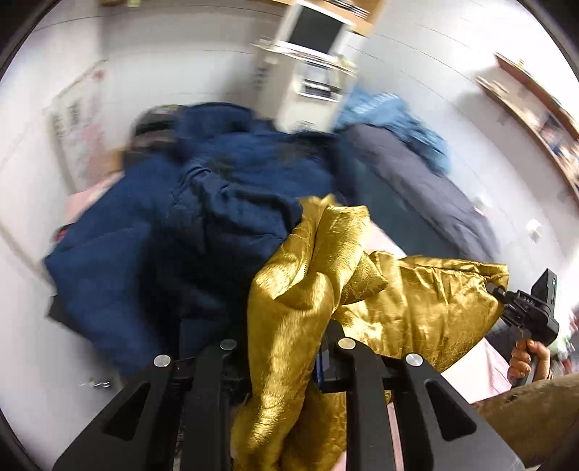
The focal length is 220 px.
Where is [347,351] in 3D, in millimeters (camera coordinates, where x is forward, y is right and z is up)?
(73, 22, -39)

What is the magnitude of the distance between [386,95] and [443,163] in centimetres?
60.0

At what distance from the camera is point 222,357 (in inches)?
2.76

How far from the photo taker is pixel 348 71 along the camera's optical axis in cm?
78.4

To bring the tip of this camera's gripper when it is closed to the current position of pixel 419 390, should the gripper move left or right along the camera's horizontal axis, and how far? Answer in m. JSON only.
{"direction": "right", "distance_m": 0.041}

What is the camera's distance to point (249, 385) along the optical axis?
69mm

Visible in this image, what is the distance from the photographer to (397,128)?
1286 mm

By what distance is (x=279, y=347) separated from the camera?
73 millimetres

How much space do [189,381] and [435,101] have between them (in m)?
1.963

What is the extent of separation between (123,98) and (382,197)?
1455mm

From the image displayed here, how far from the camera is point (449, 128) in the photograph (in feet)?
3.771

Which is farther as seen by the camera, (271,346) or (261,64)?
(261,64)

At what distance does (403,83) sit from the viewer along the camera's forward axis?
1.326 metres

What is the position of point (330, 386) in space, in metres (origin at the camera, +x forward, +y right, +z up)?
(0.065, 0.015, -0.049)

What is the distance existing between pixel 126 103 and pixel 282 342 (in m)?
1.310

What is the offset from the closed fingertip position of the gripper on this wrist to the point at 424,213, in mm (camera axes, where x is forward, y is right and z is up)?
(750, 627, 173)

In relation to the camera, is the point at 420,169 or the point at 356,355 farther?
the point at 420,169

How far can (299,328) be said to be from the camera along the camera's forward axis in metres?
0.076

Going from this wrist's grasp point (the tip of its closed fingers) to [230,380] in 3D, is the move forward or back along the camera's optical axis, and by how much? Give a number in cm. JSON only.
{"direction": "back", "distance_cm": 6.6}

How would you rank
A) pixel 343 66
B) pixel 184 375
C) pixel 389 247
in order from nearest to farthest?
pixel 184 375 → pixel 389 247 → pixel 343 66

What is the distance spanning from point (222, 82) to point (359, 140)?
0.826 metres

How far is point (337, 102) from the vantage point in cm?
91.2

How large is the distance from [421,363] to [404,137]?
1.624m

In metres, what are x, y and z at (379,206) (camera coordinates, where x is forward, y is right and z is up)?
(1.089, 0.481, 0.198)

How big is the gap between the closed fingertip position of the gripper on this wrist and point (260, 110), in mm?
1000

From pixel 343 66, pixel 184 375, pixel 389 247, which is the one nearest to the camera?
pixel 184 375

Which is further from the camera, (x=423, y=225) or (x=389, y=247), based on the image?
(x=423, y=225)
